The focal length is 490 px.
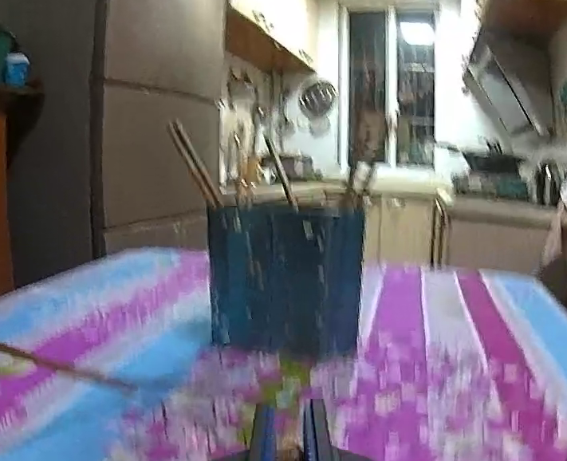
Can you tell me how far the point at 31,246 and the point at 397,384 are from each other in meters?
1.113

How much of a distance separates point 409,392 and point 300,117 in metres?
3.566

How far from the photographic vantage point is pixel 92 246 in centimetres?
110.5

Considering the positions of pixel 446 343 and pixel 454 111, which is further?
pixel 454 111

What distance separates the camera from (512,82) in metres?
2.161

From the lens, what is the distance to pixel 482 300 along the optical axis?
0.642 metres

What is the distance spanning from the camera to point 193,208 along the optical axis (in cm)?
143.0

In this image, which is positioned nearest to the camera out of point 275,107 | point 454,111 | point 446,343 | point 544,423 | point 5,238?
point 544,423

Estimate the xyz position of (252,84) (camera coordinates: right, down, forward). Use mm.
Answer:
(-221, -1045, 3395)

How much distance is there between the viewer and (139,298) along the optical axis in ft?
2.073

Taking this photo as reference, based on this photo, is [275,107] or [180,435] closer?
[180,435]

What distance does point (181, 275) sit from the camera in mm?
760

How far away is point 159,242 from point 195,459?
3.432 feet

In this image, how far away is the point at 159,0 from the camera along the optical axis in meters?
1.181

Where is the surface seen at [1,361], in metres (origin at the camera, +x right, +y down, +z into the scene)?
(-0.277, 0.119, 0.409)

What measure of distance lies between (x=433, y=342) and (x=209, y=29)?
1271 mm

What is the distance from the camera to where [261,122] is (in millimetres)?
3523

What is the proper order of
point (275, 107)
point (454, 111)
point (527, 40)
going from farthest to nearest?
point (275, 107), point (454, 111), point (527, 40)

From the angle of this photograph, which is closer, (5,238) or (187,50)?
(5,238)

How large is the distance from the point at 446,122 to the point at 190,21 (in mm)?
2704

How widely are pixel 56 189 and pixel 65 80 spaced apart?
0.275 m

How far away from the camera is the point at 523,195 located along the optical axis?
216.3cm

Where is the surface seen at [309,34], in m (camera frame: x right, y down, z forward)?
(0.182, -1.461, 3.432)
